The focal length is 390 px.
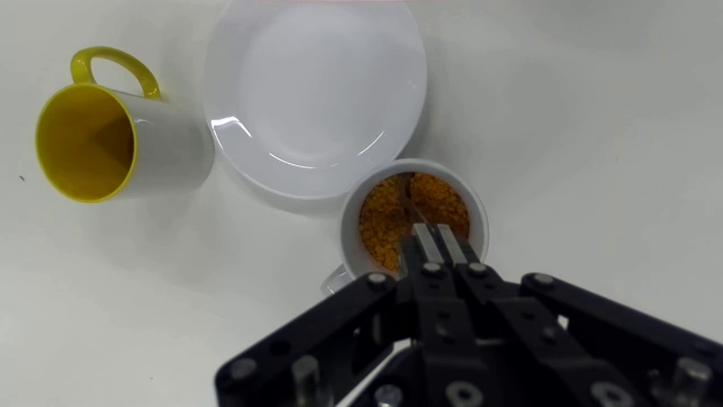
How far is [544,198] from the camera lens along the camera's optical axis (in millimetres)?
302

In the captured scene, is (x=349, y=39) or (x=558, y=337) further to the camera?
(x=349, y=39)

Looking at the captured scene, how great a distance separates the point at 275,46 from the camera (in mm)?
324

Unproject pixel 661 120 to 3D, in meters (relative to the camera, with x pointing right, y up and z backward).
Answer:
(0.224, 0.061, -0.283)

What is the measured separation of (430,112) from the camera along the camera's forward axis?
1.020 feet

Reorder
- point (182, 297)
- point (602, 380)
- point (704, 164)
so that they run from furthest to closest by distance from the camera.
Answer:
point (182, 297)
point (704, 164)
point (602, 380)

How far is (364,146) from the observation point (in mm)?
322

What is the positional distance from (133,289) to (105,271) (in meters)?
0.035

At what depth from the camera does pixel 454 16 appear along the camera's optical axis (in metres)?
0.304

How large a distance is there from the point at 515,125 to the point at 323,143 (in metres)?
0.155

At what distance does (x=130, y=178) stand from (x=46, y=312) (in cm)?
25.0

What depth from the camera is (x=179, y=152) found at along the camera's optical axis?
30.1cm

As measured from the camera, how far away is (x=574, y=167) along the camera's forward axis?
0.297 m

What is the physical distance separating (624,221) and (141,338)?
43.9cm

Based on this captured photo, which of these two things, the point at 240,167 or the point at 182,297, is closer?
the point at 240,167

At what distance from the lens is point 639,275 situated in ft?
0.964

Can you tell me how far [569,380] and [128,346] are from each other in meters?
0.423

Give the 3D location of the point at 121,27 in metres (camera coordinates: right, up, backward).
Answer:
(-0.215, 0.161, -0.356)

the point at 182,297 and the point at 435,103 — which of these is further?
the point at 182,297

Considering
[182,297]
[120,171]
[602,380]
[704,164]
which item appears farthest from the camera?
[182,297]

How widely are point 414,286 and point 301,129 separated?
0.799 feet

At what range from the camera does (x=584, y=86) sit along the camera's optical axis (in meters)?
0.291

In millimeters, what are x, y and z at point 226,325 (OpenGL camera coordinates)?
(-121, -115, -361)
